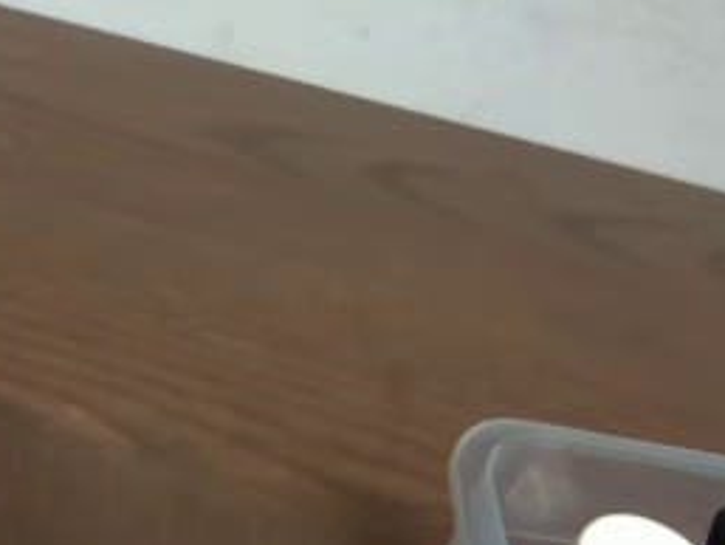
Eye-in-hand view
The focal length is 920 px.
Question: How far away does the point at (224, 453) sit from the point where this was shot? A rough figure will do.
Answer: 33 cm

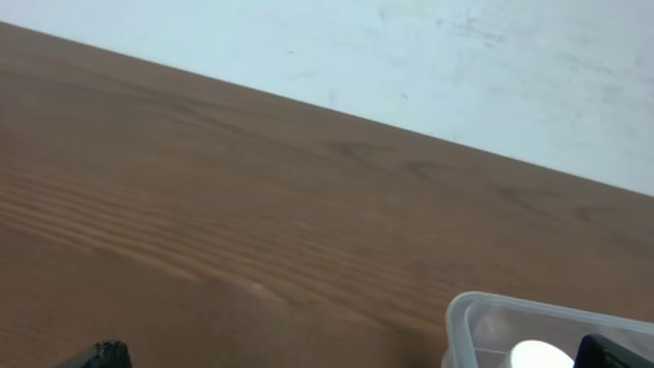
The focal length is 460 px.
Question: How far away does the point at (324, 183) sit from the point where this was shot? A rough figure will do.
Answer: 46 cm

